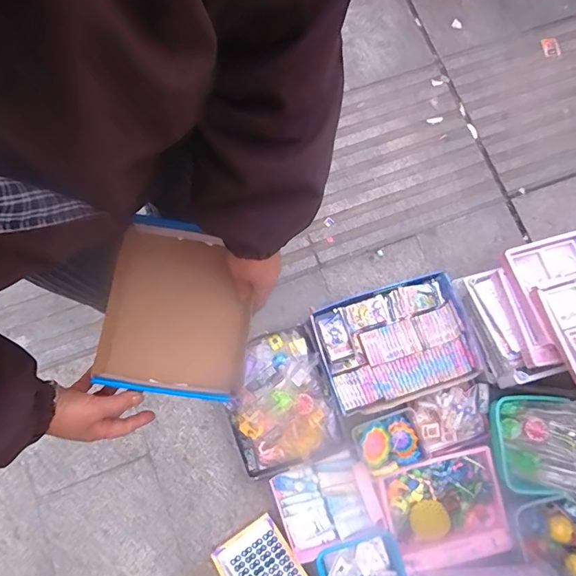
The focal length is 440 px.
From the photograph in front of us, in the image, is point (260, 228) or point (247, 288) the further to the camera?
point (247, 288)

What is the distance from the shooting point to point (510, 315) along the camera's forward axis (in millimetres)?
1050

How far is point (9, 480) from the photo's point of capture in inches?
42.04

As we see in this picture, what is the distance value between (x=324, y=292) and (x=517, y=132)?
0.753 m

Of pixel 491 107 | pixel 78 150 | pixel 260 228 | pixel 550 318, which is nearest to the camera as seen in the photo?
pixel 78 150

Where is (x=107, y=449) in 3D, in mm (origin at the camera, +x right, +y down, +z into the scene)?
(-457, 407, 1095)

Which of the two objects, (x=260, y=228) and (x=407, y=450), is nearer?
(x=260, y=228)

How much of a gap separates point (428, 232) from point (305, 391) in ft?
1.867

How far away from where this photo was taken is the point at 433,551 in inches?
41.33

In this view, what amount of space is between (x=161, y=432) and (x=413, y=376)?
0.658 meters

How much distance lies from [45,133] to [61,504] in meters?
1.156

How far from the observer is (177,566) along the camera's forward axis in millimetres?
1068

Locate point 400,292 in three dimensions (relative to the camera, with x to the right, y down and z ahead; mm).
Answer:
(297, 11, 1169)

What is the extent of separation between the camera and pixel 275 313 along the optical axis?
3.964 feet

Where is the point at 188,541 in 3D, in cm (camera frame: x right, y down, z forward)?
(-24.6, 62.6, 107.7)

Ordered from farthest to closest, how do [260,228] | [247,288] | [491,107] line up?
[491,107] → [247,288] → [260,228]

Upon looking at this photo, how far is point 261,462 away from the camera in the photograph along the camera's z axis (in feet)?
3.495

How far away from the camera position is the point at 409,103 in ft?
4.380

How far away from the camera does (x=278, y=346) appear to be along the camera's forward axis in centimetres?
114.3

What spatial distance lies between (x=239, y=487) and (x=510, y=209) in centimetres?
106.8

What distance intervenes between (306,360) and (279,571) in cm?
50.9

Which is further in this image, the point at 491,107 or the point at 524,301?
the point at 491,107

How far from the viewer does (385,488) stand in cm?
107.2
